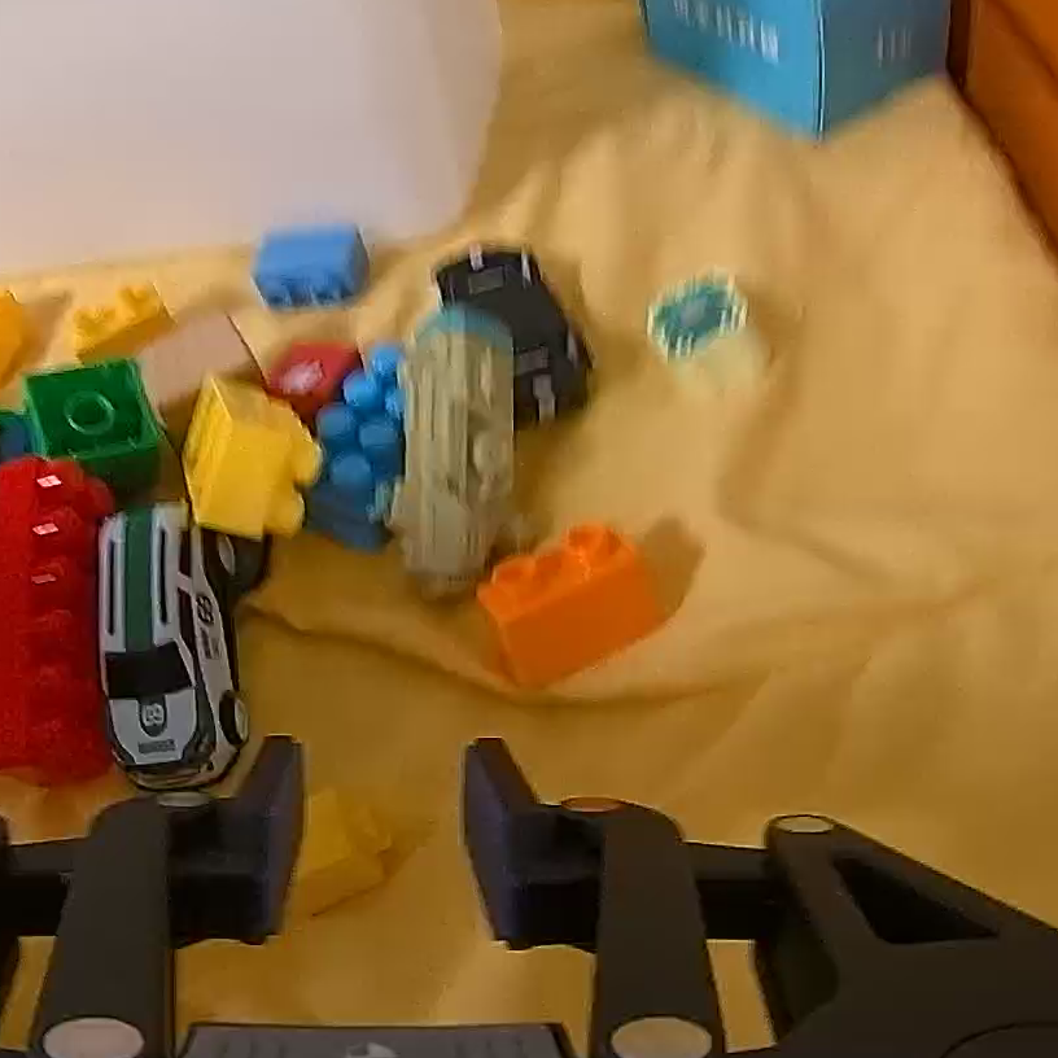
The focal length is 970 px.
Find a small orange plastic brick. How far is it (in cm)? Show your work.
Location: (572, 602)
Opposite edges: (496, 634), (645, 567)
Size in pixels = √((645 − 496)² + (634 − 567)²) = 163 px
Real size ≈ 3.2 cm
Distance from the camera = focal length × real size ÷ size in pixels = 970 × 3.2 ÷ 163 = 19.0 cm
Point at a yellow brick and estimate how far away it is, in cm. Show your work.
Location: (248, 455)
Opposite edges: (227, 532), (269, 397)
Size in pixels = √((269 − 227)² + (532 − 397)²) = 141 px
Real size ≈ 3.2 cm
Distance from the camera = focal length × real size ÷ size in pixels = 970 × 3.2 ÷ 141 = 22.0 cm
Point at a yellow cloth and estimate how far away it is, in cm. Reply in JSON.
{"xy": [931, 637], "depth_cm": 17.3}
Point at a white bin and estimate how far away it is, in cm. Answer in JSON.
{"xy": [197, 22], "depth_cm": 24.1}
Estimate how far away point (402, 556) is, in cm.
21.2
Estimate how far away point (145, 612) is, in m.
0.197
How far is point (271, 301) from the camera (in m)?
0.296
